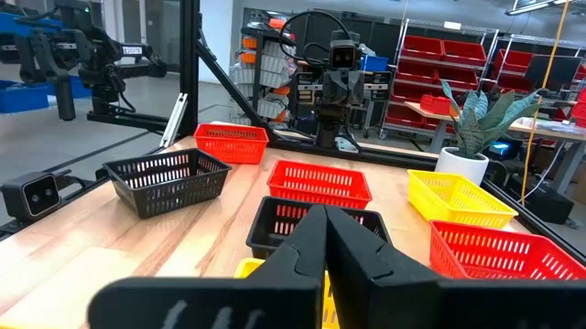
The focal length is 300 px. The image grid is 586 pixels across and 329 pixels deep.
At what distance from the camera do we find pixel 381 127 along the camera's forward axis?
175.51 inches

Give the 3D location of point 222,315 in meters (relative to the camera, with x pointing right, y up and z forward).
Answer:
(-0.009, -0.018, 0.036)

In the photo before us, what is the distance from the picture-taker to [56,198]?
1.268ft

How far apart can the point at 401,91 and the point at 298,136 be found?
3.861 meters

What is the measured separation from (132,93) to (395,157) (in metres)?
4.585

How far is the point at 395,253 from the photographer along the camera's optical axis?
6.8cm

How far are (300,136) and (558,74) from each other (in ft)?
13.539

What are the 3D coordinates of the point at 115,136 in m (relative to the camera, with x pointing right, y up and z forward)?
(-1.946, 0.325, 3.210)

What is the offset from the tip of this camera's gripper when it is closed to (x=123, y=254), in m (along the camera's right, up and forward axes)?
(-0.202, -0.081, 0.220)

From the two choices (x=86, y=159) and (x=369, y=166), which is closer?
(x=369, y=166)

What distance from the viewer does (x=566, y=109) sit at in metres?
3.387

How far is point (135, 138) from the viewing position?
10.582ft

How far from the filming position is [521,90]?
12.409 feet

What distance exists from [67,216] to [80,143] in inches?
121.94

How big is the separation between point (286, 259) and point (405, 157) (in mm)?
769

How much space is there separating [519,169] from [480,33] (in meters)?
1.938

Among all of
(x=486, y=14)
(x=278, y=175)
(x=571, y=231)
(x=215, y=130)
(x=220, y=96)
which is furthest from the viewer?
(x=220, y=96)

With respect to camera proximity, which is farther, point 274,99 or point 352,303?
point 274,99

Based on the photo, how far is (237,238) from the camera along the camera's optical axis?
385 mm

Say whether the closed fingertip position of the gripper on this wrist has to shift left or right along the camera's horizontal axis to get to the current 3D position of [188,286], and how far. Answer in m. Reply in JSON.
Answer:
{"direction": "left", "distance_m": 0.023}

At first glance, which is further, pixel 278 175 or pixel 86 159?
pixel 86 159

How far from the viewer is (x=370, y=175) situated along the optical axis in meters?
0.656

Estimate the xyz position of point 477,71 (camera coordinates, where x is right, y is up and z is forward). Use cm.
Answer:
(243.6, 125.8, 389.5)

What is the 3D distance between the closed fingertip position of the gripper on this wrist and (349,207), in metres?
0.285

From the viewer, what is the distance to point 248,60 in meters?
2.762

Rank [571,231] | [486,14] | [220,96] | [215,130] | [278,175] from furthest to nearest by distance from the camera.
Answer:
1. [220,96]
2. [486,14]
3. [571,231]
4. [215,130]
5. [278,175]

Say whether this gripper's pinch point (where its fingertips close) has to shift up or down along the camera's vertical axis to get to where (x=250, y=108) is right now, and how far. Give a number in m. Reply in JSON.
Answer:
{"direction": "up", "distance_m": 0.162}
